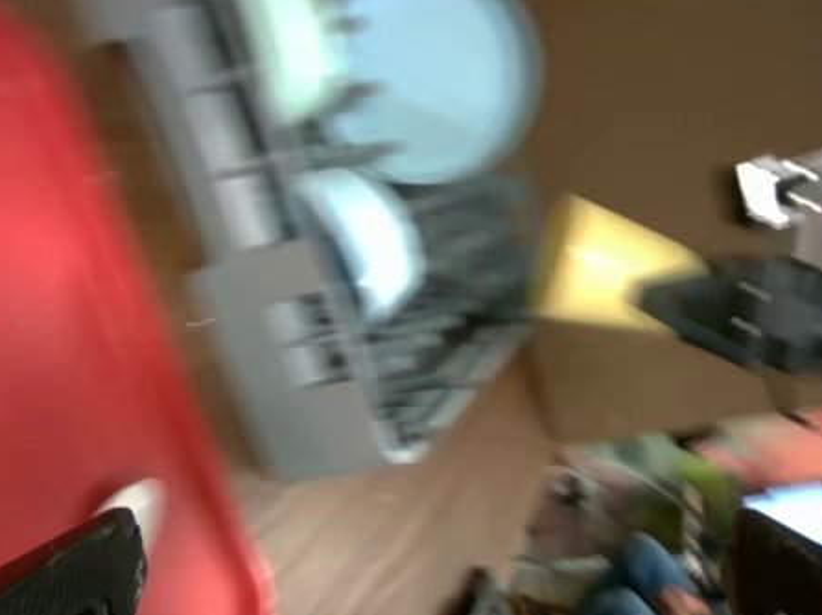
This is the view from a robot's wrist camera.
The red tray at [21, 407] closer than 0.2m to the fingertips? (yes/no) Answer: No.
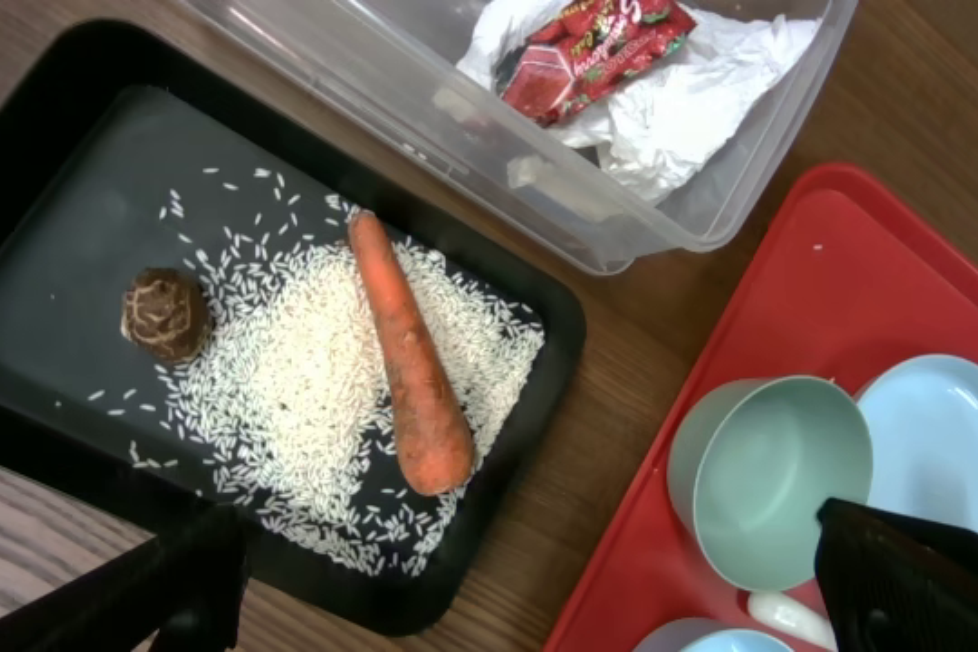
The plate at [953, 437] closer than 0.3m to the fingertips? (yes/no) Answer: No.
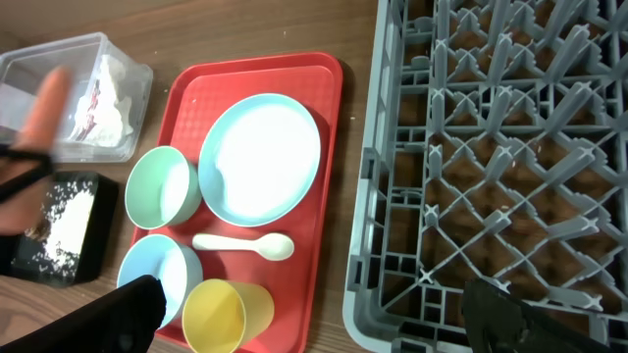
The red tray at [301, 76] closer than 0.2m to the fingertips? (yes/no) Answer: No.
